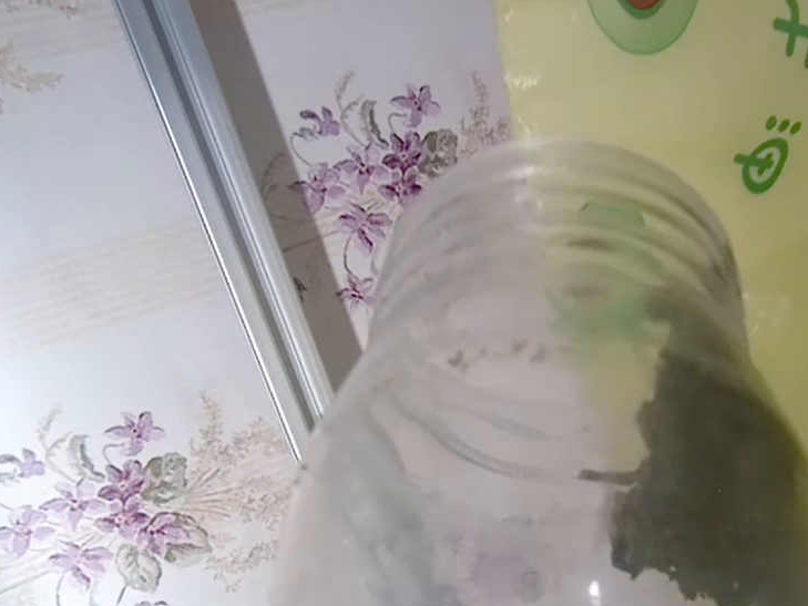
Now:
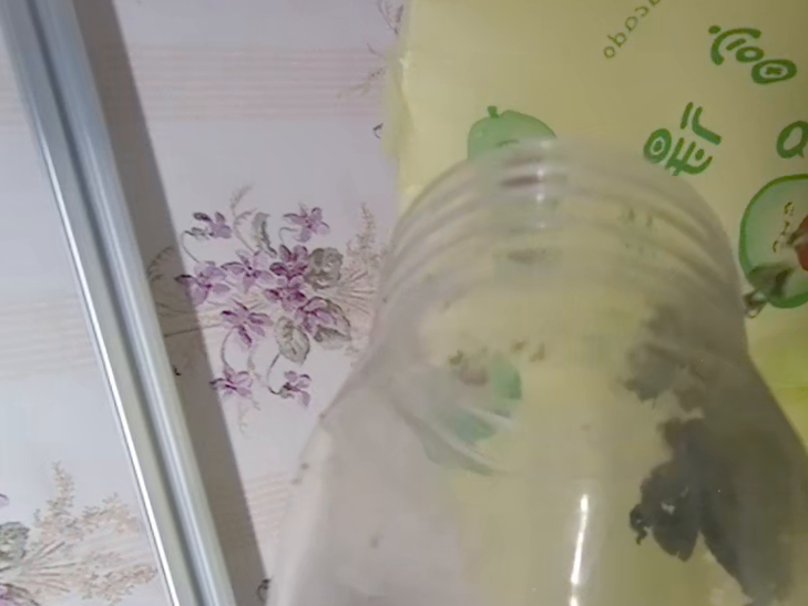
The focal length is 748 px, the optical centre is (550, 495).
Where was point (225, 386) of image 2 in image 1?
[351, 295]
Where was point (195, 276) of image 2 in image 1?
[309, 181]
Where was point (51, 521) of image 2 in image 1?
[205, 449]
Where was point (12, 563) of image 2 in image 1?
[176, 492]
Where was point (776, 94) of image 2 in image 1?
out of view
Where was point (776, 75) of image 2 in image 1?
out of view
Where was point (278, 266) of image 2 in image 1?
[391, 158]
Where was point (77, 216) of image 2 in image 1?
[186, 133]
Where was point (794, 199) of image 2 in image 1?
out of view
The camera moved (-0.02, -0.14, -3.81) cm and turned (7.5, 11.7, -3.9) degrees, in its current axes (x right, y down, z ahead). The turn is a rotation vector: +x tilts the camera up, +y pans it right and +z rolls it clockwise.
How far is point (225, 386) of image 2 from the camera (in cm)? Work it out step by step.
Match in image 1: (351, 295)
Lens distortion: small, but non-square pixels can throw off triangulation
Estimated depth ≈ 44.8 cm
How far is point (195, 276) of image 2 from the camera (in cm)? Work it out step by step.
Match in image 1: (309, 181)
Lens distortion: small, but non-square pixels can throw off triangulation
Estimated depth ≈ 43.7 cm
